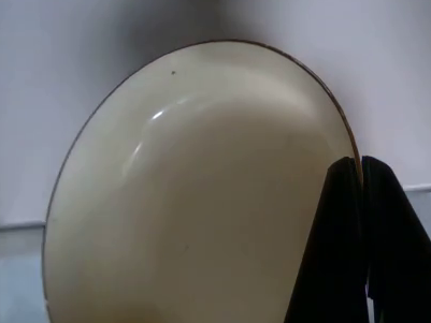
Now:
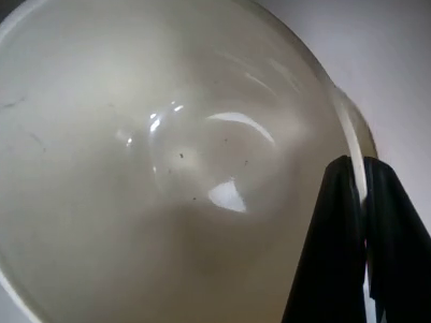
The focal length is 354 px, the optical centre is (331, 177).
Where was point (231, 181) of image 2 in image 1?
hidden
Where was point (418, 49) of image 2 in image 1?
out of view
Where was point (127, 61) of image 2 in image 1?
out of view
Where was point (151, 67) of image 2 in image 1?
out of view
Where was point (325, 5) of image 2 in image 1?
out of view
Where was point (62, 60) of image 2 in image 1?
out of view
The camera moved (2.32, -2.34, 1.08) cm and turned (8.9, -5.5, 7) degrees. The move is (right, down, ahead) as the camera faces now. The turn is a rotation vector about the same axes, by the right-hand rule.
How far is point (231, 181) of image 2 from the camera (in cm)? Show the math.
Same point in image 1: hidden, so can't triangulate
Estimated depth ≈ 17.7 cm
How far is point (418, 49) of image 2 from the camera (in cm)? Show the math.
Same point in image 1: out of view, so can't triangulate
Estimated depth ≈ 21.0 cm
